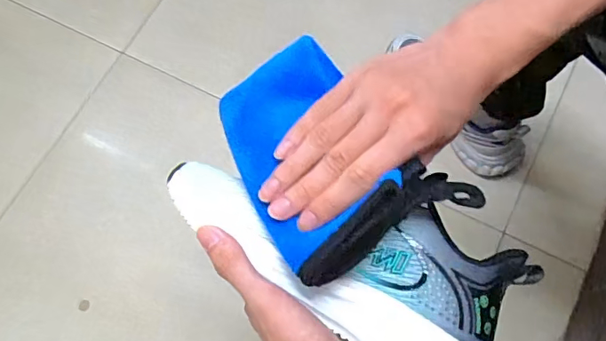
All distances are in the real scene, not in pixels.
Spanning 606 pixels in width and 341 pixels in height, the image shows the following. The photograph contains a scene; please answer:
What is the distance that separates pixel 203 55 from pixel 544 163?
26.68 inches

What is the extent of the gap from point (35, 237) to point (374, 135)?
79.8 cm

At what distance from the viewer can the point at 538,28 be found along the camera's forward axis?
0.326 metres

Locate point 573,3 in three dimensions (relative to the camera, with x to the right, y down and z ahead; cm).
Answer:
(17.9, -11.0, 32.7)

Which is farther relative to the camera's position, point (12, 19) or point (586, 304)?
point (12, 19)

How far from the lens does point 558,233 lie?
83.2cm

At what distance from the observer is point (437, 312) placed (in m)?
0.324

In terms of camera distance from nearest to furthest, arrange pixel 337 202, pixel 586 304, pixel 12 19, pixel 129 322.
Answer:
pixel 337 202
pixel 586 304
pixel 129 322
pixel 12 19

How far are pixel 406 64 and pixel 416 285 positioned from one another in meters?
0.146

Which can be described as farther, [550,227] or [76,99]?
[76,99]

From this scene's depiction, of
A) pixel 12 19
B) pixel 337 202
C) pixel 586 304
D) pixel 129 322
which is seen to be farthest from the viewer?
pixel 12 19

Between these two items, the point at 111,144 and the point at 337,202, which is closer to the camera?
the point at 337,202

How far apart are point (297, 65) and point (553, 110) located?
2.320 ft

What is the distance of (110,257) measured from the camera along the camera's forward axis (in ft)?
2.825

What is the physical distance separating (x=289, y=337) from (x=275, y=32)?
0.860 metres

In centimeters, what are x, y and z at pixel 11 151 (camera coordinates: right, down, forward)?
(-56.8, -3.7, 96.6)

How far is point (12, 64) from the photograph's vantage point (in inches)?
40.23

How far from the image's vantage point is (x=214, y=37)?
1.022 m

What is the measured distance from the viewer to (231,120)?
0.341 meters

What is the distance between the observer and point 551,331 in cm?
78.1

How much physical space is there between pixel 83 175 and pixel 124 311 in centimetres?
27.5

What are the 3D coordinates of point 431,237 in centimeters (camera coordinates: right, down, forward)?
(8.7, 4.5, 33.5)

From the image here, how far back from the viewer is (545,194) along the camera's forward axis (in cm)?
85.1
